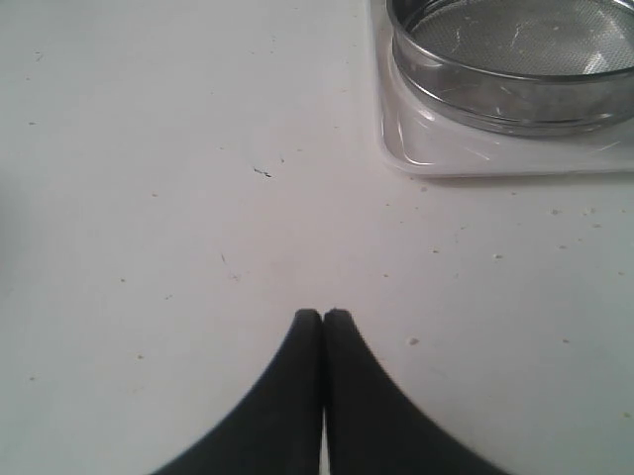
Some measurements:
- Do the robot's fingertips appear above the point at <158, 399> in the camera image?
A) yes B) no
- A
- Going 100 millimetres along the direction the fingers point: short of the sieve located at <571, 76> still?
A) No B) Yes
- B
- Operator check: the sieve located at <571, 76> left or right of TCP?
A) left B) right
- B
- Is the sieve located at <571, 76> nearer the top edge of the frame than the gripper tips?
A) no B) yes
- B
